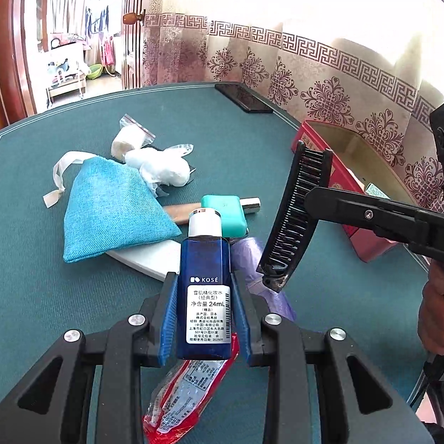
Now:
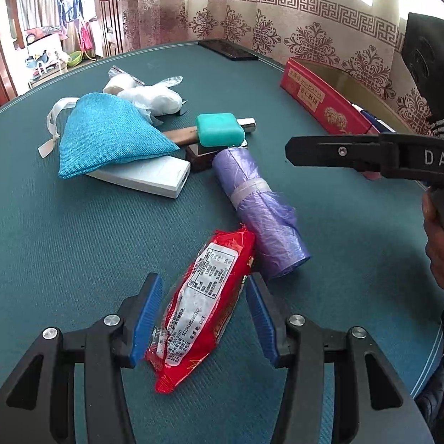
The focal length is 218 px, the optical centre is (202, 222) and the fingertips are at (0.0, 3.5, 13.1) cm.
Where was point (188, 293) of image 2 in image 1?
[183, 385]
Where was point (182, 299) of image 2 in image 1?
[178, 389]
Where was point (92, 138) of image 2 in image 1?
[97, 222]
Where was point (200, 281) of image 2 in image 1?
[194, 376]
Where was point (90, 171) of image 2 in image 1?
[94, 255]
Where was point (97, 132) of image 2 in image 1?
[101, 215]
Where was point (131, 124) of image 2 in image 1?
[136, 206]
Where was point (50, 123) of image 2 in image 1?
[57, 175]
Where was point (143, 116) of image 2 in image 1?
[149, 189]
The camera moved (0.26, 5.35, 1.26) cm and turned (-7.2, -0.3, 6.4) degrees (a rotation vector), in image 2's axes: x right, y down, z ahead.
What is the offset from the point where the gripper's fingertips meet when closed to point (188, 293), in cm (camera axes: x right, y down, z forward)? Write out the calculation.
In image 1: (183, 385)
Lens distortion: too large to triangulate
Estimated depth: about 11.3 cm
Right of the camera = (x - centre x) * depth / focal length = (188 - 202) * 11.3 / 218 = -0.7 cm
Down from the camera = (y - centre y) * depth / focal length = (293 - 222) * 11.3 / 218 = 3.7 cm
From the fingertips = (right, down, depth) - fingertips = (-0.7, 3.7, 11.3) - (0.0, 3.5, 13.1) = (-0.7, 0.2, -1.8) cm
Between the fingers? yes
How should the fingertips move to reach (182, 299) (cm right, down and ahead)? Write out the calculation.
In image 1: (178, 389)
Lens distortion: too large to triangulate
Estimated depth: about 11.2 cm
Right of the camera = (x - centre x) * depth / focal length = (182 - 202) * 11.2 / 218 = -1.0 cm
Down from the camera = (y - centre y) * depth / focal length = (299 - 222) * 11.2 / 218 = 4.0 cm
From the fingertips = (right, down, depth) - fingertips = (-1.0, 4.0, 11.2) - (0.0, 3.5, 13.1) = (-1.0, 0.5, -1.9) cm
Between the fingers? yes
